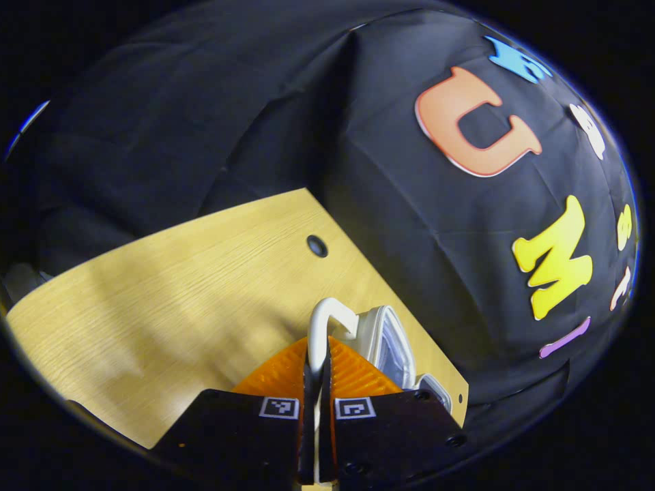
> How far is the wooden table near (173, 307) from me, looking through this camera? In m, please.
Roughly 0.182m.
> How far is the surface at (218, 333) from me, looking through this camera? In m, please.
Roughly 0.199m.
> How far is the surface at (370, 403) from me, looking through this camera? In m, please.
Roughly 0.059m.
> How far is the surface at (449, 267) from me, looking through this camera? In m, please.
Roughly 0.492m.
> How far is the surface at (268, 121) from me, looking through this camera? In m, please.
Roughly 0.472m.
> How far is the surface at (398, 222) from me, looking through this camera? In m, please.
Roughly 0.499m.
